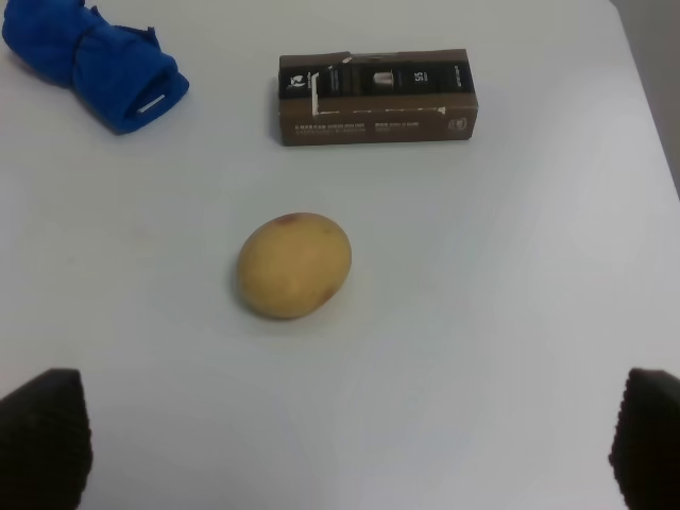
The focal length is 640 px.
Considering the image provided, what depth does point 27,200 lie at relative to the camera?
1.555ft

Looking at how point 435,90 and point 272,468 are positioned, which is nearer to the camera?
point 272,468

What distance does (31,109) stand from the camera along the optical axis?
1.731 ft

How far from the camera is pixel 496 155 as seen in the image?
49.2 cm

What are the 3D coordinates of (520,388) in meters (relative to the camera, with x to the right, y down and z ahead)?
(0.109, 0.077, 0.384)

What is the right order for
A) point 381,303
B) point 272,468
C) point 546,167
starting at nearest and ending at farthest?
point 272,468
point 381,303
point 546,167

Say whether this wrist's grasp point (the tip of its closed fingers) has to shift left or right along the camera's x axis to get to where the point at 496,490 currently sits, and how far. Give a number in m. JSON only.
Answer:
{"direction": "right", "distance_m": 0.082}

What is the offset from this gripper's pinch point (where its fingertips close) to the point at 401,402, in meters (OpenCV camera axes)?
(0.033, 0.054, 0.261)

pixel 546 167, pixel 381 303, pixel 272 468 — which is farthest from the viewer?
pixel 546 167

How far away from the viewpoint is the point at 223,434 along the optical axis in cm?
37.1

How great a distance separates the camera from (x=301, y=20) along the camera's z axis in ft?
1.929

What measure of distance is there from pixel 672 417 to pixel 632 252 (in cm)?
36.6

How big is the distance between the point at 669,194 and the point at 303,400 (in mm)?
302

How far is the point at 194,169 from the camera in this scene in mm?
488

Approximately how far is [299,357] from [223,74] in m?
0.275

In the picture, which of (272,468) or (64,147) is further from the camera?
(64,147)

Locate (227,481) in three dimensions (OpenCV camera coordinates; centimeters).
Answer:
(-6.1, 12.3, 35.5)

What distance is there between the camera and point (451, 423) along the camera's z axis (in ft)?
1.222

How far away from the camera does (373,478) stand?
35.5cm

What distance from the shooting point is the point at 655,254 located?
1.433 feet

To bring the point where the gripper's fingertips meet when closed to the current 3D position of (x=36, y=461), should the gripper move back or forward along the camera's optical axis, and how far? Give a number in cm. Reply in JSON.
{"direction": "back", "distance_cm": 2.0}

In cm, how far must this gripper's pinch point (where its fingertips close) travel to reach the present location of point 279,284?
26.2

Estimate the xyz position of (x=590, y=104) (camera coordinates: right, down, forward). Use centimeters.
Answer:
(20.3, -12.4, 52.0)

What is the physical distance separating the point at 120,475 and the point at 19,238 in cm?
19.4

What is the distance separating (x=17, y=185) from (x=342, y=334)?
273 mm

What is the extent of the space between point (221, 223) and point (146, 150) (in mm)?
97
